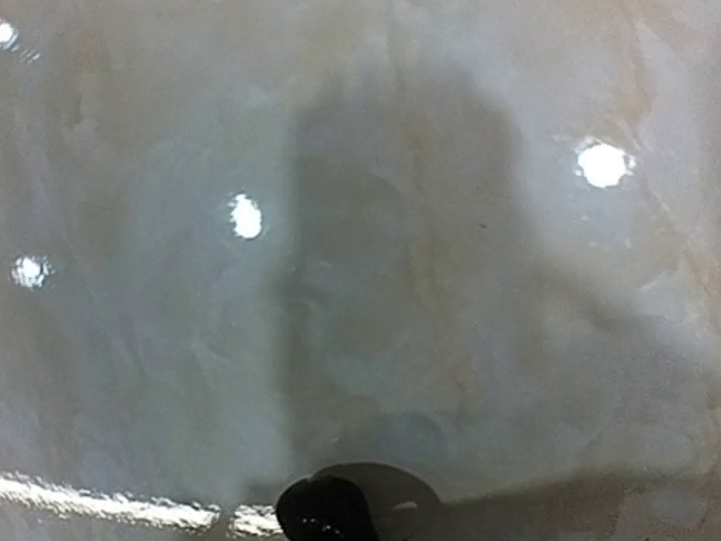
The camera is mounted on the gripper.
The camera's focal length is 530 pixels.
1. So is the spot at (593, 458) further from the camera than 2 inches, would you say? (yes/no)
yes
2. Calculate the distance from the spot at (621, 87) to the spot at (669, 159). Use inches. Use a full sentence.
The distance from the spot at (621, 87) to the spot at (669, 159) is 0.5 inches.
3. Estimate depth: the spot at (23, 231). Use inches. Use a full sentence.
Looking through the camera, the spot at (23, 231) is about 4.3 inches away.
4. Give me the depth of the spot at (712, 312). Use inches. Use a full sentence.
The picture puts the spot at (712, 312) at a depth of 2.9 inches.
5. Estimate how far from the lens the spot at (669, 159) is. Use inches. Tell me briefly.
The spot at (669, 159) sits 2.9 inches from the camera.
